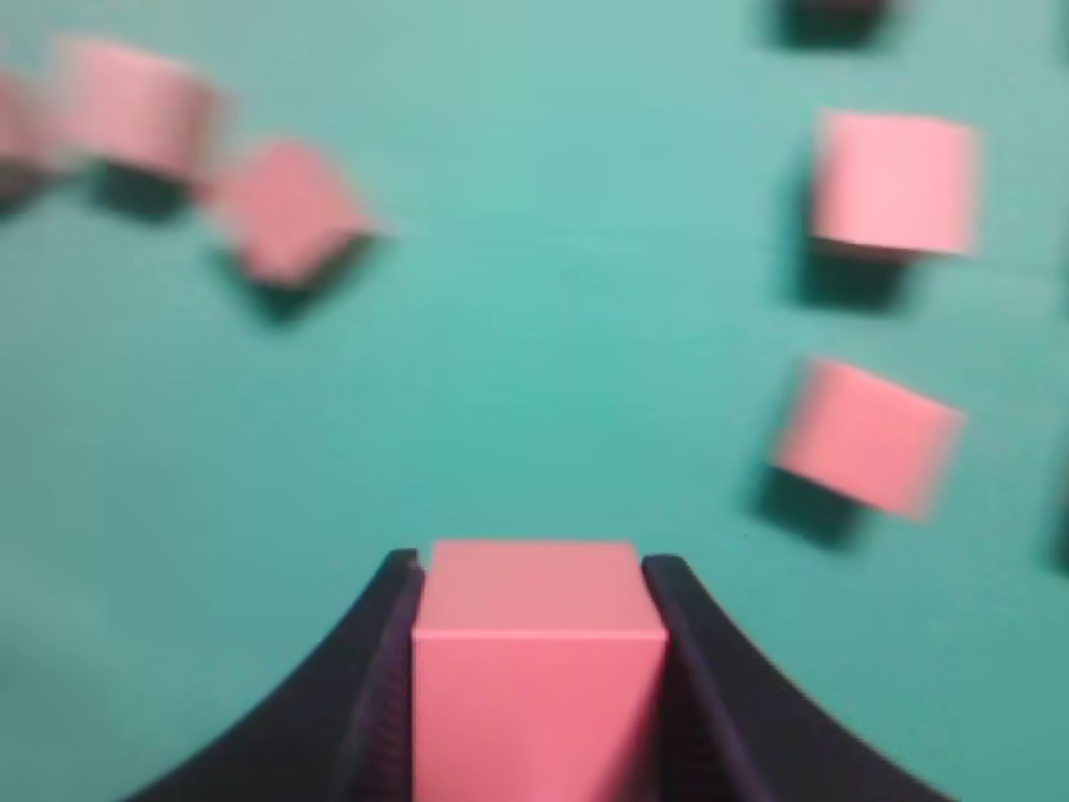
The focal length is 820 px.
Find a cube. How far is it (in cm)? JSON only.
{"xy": [540, 639], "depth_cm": 9.9}
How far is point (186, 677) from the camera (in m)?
0.264
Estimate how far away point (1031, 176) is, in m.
0.224
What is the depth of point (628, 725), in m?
0.100
